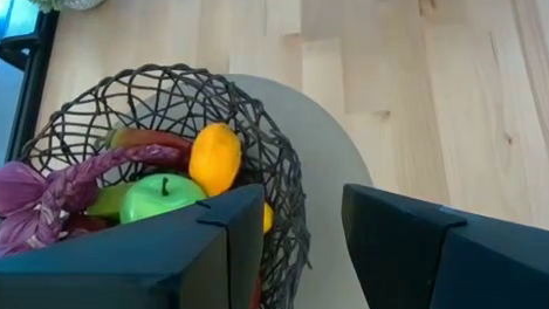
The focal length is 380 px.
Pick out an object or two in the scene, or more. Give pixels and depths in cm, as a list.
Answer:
- yellow lemon (214, 156): 36.1 cm
- green apple (160, 201): 33.4 cm
- pale round mat (331, 177): 40.3 cm

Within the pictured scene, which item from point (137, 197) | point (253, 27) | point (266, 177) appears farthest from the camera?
point (253, 27)

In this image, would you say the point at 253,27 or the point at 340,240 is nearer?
the point at 340,240

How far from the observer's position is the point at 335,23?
1.487 feet

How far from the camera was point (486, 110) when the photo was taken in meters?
0.382

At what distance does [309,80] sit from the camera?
0.441m

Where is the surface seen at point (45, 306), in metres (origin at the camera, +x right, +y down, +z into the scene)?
(-0.024, 0.016, 0.039)

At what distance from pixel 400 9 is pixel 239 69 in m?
0.205

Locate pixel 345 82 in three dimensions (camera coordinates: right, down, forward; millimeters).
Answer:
(81, -82, 429)

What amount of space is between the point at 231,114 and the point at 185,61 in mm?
145

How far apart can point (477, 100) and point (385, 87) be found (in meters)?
0.092

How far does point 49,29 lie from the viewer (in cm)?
55.5

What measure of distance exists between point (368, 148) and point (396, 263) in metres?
0.329

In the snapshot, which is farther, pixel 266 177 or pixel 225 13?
pixel 225 13

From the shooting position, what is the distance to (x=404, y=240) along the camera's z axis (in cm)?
7.9

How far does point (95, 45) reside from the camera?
542mm

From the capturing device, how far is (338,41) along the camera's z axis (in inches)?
17.54

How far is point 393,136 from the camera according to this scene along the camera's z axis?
0.398 metres
